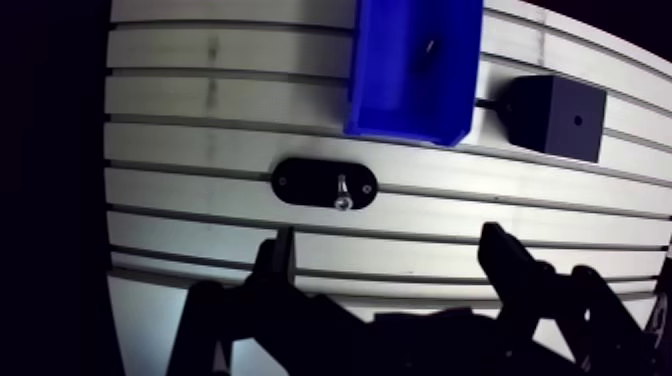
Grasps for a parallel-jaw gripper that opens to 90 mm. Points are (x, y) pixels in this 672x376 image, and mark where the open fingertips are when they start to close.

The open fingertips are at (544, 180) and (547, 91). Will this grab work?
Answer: No

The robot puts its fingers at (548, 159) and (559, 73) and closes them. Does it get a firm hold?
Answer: Yes

